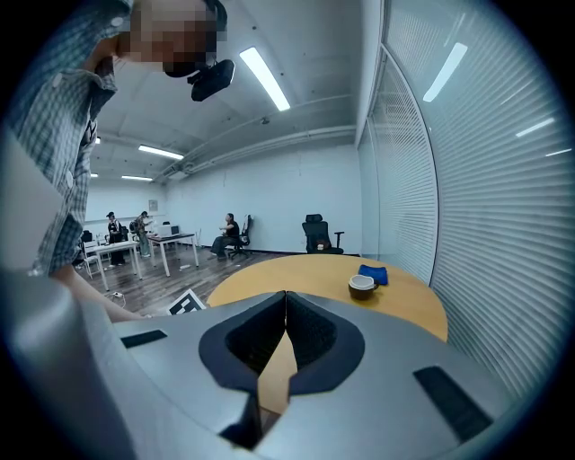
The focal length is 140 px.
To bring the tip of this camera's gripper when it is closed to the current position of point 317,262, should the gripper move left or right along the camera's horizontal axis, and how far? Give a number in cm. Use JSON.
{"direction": "right", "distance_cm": 21.1}

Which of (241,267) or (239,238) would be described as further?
(239,238)

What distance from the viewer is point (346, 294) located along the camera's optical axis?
496 mm

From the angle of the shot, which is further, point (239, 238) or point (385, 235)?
point (239, 238)

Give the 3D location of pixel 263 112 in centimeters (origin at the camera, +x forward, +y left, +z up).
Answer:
(262.8, 57.8, 277.7)

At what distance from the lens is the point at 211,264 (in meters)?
2.756

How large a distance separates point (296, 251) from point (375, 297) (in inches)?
112.82

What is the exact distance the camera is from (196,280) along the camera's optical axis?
1977 mm

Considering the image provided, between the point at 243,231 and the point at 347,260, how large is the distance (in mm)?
3036

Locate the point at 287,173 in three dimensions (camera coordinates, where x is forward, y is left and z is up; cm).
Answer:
(317.3, 1.8, 133.8)

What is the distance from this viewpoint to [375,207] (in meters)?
1.620

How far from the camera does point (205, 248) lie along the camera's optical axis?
4.206 m

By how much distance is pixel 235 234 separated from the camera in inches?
126.76

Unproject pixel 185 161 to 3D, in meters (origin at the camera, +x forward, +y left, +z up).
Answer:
(3.708, 3.525, 2.313)

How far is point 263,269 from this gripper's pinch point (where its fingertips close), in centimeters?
74.1

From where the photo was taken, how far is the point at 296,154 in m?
3.055

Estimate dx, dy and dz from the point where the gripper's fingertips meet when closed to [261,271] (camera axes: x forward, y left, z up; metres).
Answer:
(0.674, 0.149, -0.209)

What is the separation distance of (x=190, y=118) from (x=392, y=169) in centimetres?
419.3

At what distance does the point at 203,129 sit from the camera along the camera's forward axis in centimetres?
287.9

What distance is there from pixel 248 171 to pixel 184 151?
259.5cm

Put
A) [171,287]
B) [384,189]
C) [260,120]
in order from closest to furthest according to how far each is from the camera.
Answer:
[384,189], [171,287], [260,120]

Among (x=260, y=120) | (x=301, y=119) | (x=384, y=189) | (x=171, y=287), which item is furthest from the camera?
(x=301, y=119)

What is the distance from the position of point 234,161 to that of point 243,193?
1.076 meters

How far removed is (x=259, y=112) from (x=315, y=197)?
247.8 cm

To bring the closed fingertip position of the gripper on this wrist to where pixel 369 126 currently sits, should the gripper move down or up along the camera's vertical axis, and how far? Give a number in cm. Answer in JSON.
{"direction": "up", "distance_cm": 141.2}

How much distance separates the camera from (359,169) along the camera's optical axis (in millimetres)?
2514

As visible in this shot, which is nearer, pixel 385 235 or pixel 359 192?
pixel 385 235
